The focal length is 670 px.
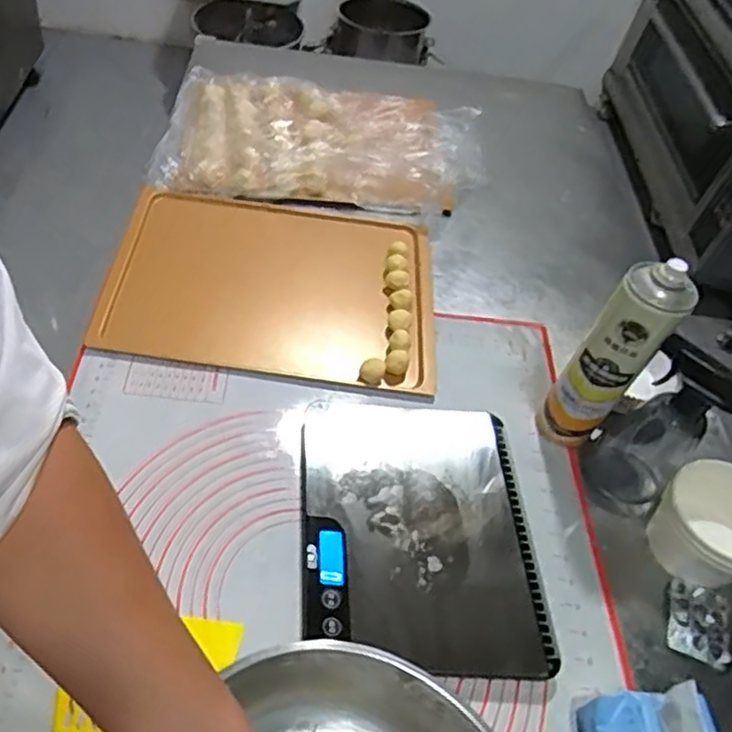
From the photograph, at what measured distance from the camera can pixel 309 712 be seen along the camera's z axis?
1.835 feet

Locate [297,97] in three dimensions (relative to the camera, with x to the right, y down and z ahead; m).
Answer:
(-0.125, -0.482, 1.169)

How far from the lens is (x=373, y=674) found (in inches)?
22.38

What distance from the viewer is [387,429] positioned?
30.92 inches

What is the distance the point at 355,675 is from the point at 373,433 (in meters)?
0.28

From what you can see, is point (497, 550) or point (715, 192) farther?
point (715, 192)

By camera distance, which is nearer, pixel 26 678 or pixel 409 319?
pixel 26 678

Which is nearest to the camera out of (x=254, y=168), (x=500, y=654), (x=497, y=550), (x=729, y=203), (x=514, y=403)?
(x=500, y=654)

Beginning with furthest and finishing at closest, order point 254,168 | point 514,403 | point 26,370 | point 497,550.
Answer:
point 254,168
point 514,403
point 497,550
point 26,370

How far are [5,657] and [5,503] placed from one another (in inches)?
13.80

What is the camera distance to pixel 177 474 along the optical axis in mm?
718

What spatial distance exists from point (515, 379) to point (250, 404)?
34.6 centimetres

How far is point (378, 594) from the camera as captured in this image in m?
0.66

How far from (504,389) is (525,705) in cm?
36.5

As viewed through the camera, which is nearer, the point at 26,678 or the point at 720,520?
the point at 26,678

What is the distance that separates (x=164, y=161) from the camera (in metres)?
0.98

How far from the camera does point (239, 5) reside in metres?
2.20

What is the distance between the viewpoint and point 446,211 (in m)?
1.06

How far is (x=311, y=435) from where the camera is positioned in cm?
75.5

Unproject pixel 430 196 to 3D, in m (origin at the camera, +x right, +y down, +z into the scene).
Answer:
(0.093, -0.255, 1.010)

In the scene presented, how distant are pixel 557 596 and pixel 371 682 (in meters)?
0.24

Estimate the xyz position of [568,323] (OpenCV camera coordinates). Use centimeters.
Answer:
(27.0, -6.0, 95.5)

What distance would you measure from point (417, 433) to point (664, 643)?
0.31 meters
